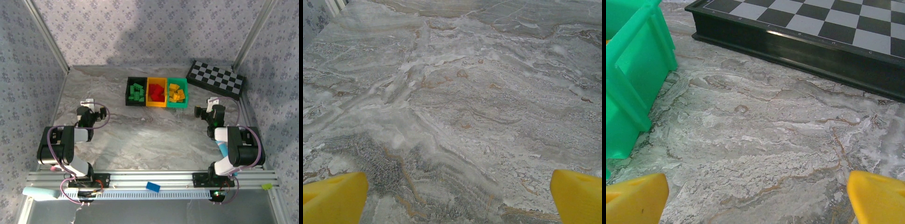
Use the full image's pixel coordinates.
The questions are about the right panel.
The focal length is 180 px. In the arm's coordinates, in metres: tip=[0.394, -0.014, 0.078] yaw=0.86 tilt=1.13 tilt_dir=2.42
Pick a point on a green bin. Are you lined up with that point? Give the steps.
Green bin: pixel (631, 70)
Where the gripper would land, going straight down: (756, 208)
Error right in the picture ≈ -0.104 m
Error up in the picture ≈ 0.093 m
Picture right, in the arm's axes = (cos(yaw), sin(yaw)) = (cos(0.86), sin(0.86)) = (0.652, 0.758)
Picture up, in the arm's axes = (-sin(yaw), cos(yaw)) = (-0.758, 0.652)
Move = error right * picture right + error up * picture up = -0.104 * (0.652, 0.758) + 0.093 * (-0.758, 0.652) = (-0.138, -0.018) m
Goal = tip + move = (0.394, -0.014) + (-0.138, -0.018) = (0.256, -0.032) m
Distance to move = sqrt((-0.138)^2 + (-0.018)^2) = 0.139 m
Lined up (within 0.02 m)? 0.139 >= 0.02, so no
